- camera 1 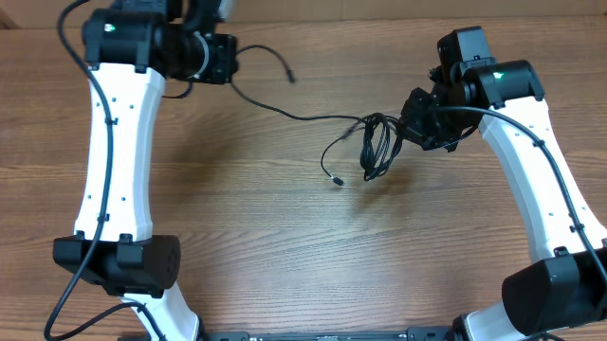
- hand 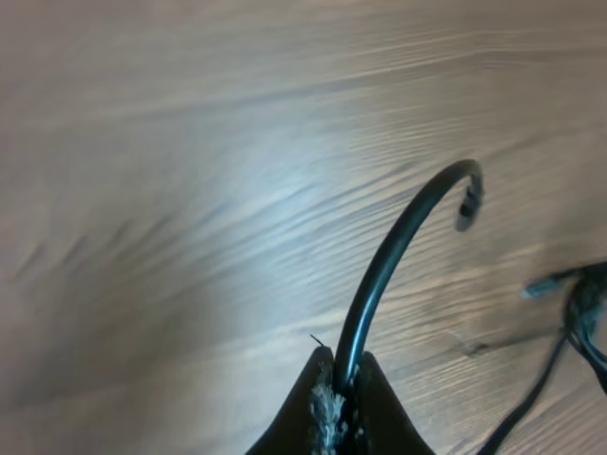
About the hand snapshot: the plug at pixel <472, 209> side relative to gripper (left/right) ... right
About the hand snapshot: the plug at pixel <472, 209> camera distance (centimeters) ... 44.7
